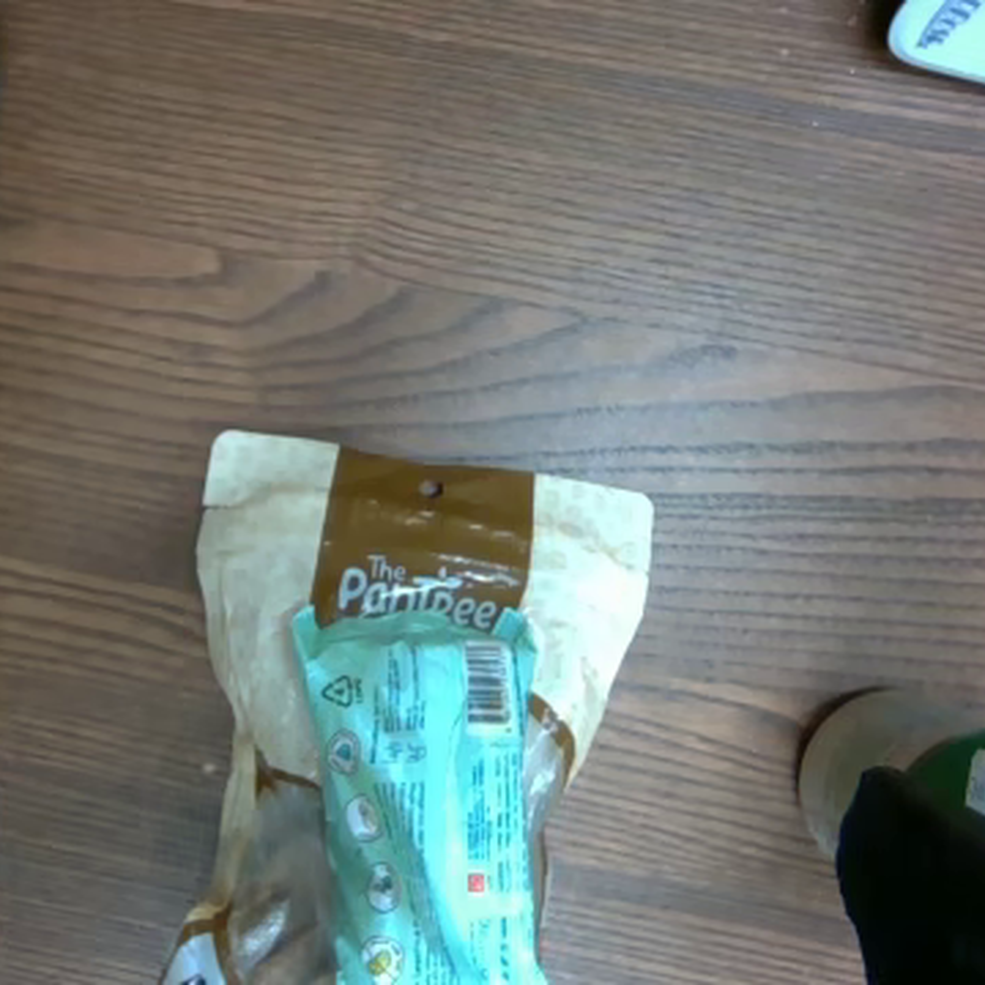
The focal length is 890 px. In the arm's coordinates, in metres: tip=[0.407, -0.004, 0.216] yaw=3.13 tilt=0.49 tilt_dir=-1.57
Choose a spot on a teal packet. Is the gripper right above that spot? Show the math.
Teal packet: pixel (417, 682)
Going straight down, the gripper lands at: (404, 625)
Error right in the image ≈ 0.004 m
Error up in the image ≈ -0.016 m
Image right, in the arm's axes = (cos(yaw), sin(yaw)) = (cos(3.13), sin(3.13)) = (-1.000, 0.012)
Image up, in the arm's axes = (-sin(yaw), cos(yaw)) = (-0.012, -1.000)
Move = error right × image right + error up × image up = 0.004 × (-1.000, 0.012) + (-0.016) × (-0.012, -1.000) = (-0.004, 0.016) m
New position = tip + move = (0.407, -0.004) + (-0.004, 0.016) = (0.403, 0.012) m
Length of the move = √((-0.004)² + 0.016²) = 0.016 m
Lined up (within 0.02 m)? 0.016 < 0.02, so yes
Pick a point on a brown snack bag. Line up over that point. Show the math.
Brown snack bag: pixel (357, 534)
Going straight down, the gripper lands at: (404, 625)
Error right in the image ≈ -0.015 m
Error up in the image ≈ 0.027 m
Image right, in the arm's axes = (cos(yaw), sin(yaw)) = (cos(3.13), sin(3.13)) = (-1.000, 0.012)
Image up, in the arm's axes = (-sin(yaw), cos(yaw)) = (-0.012, -1.000)
Move = error right × image right + error up × image up = -0.015 × (-1.000, 0.012) + 0.027 × (-0.012, -1.000) = (0.015, -0.027) m
New position = tip + move = (0.407, -0.004) + (0.015, -0.027) = (0.422, -0.031) m
Length of the move = √(0.015² + (-0.027)²) = 0.031 m
Lined up before the move (within 0.02 m)? 0.031 ≥ 0.02, so no
